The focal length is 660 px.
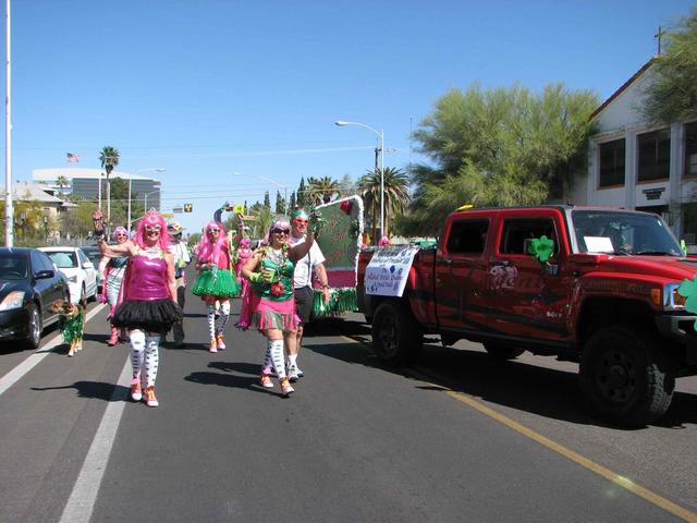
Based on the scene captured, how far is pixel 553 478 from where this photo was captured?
178 inches

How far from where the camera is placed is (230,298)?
33.2ft

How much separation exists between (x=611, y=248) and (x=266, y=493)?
4.11 metres

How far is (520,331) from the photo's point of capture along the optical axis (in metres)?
6.70

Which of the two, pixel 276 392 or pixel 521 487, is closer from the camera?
pixel 521 487

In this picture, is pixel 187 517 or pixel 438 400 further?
pixel 438 400

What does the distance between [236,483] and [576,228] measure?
406 cm

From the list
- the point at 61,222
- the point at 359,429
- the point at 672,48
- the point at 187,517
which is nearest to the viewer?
the point at 187,517

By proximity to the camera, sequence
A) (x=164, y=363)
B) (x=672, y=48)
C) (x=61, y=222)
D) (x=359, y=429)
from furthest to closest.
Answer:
(x=61, y=222), (x=672, y=48), (x=164, y=363), (x=359, y=429)

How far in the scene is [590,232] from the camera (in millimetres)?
6516

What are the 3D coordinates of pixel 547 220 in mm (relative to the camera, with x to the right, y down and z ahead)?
(2020, -415, 6680)

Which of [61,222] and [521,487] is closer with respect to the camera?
[521,487]

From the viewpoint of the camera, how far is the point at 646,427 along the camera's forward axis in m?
5.82

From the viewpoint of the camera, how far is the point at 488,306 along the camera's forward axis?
23.2ft

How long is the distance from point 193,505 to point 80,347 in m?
6.51

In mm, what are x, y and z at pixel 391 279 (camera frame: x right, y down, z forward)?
(554, 232, 8469)

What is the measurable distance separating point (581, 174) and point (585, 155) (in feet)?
3.40

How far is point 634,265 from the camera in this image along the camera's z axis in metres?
5.70

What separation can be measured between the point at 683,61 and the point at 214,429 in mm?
22163

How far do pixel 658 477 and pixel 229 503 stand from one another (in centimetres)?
293

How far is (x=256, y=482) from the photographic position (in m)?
4.44

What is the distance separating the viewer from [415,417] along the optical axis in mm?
6035

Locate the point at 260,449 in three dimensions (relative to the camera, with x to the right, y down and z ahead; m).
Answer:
(-0.68, 1.46, 5.11)
